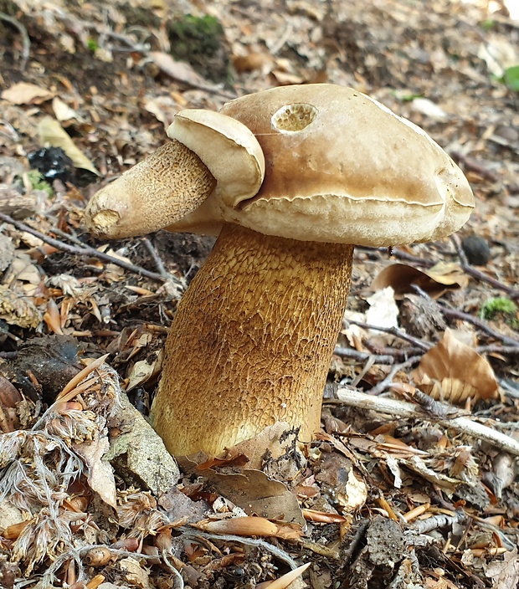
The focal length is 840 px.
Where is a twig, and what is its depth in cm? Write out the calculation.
Pixel: (243, 540)
Edges: (182, 528), (296, 564)
Apparent size = √((296 − 182)² + (564 − 528)²) = 120 px
True size ≈ 4.4 cm
Distance = focal length × true size / apparent size = 840 × 4.4 / 120 = 30.8 cm
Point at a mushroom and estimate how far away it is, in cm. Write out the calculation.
Pixel: (288, 255)
Edges: (171, 449), (375, 101)
Apparent size = √((375 − 171)² + (449 − 101)²) = 403 px
True size ≈ 15.5 cm
Distance = focal length × true size / apparent size = 840 × 15.5 / 403 = 32.3 cm
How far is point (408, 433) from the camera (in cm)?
40.5
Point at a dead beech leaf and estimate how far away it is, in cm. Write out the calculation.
Pixel: (257, 494)
Edges: (202, 471), (302, 514)
Apparent size = √((302 − 202)² + (514 − 471)²) = 109 px
True size ≈ 4.3 cm
Distance = focal length × true size / apparent size = 840 × 4.3 / 109 = 33.1 cm
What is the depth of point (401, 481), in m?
0.374
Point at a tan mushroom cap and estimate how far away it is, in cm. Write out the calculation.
Pixel: (341, 172)
Edges: (223, 112), (472, 195)
Apparent size = √((472 − 223)² + (195 − 112)²) = 262 px
True size ≈ 9.1 cm
Distance = focal length × true size / apparent size = 840 × 9.1 / 262 = 29.2 cm
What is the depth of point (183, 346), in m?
0.347
